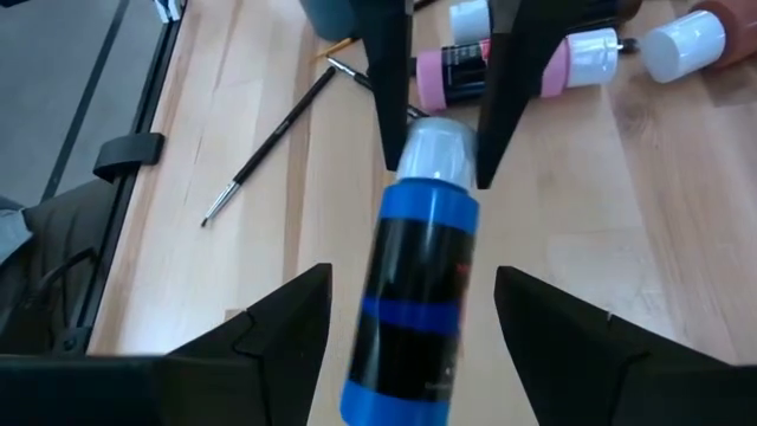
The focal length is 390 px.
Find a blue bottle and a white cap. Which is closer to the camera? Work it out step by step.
Blue bottle: at (400, 378), depth: about 10.7 cm
White cap: at (684, 45), depth: about 17.9 cm
Comparison: 10.7 < 17.9
Answer: blue bottle
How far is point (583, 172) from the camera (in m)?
0.20
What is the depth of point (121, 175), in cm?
29.3
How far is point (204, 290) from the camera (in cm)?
23.1
